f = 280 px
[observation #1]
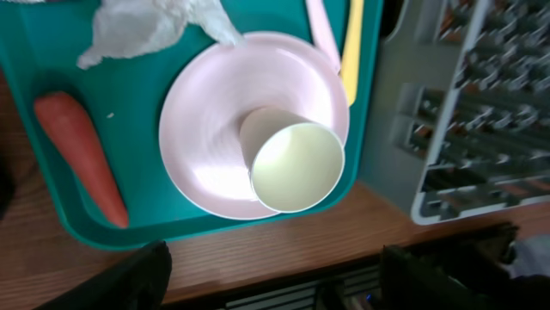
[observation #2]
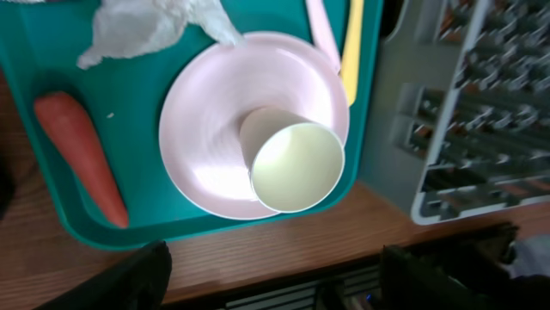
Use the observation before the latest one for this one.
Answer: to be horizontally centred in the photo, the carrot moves right.
